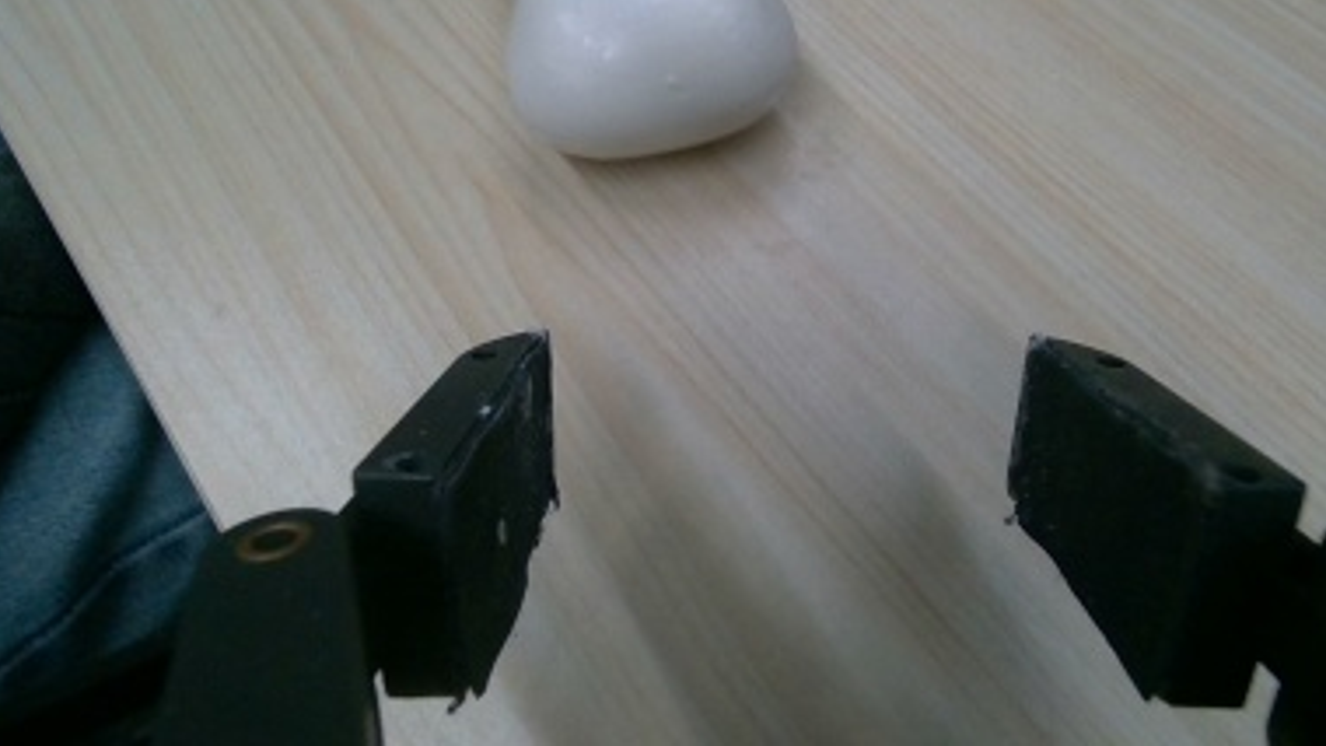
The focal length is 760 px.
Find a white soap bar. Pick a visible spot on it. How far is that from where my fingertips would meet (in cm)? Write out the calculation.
Where the fingertips would meet: pixel (769, 369), depth ~ 11.2 cm
White soap bar: pixel (652, 33), depth ~ 12.4 cm
Forward = object depth - fingertip depth = 12.4 - 11.2 = 1.2 cm
Right of the fingertips ~ -1.8 cm
Down from the fingertips ~ -5.4 cm
Total distance = sqrt(forward**2 + right**2 + down**2) = sqrt(1.2**2 + (-1.8)**2 + (-5.4)**2) = 5.8 cm
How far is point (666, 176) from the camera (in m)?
0.147
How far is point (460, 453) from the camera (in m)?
0.068
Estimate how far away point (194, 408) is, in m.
0.132
